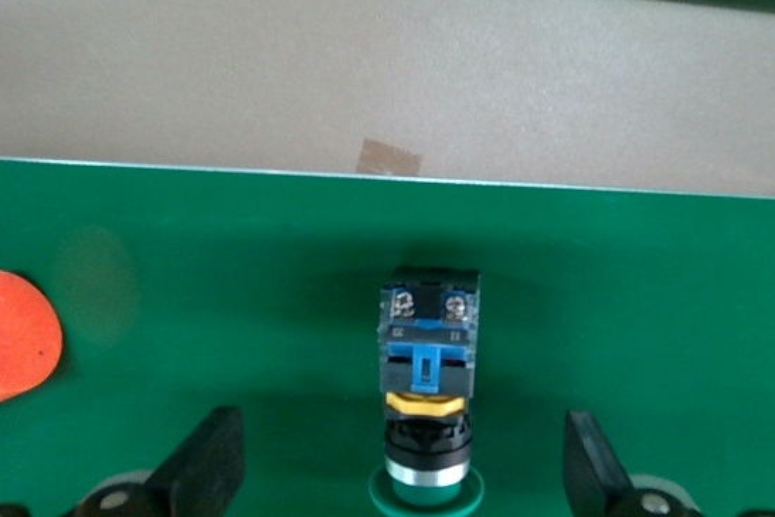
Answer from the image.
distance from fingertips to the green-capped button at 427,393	0.5 inches
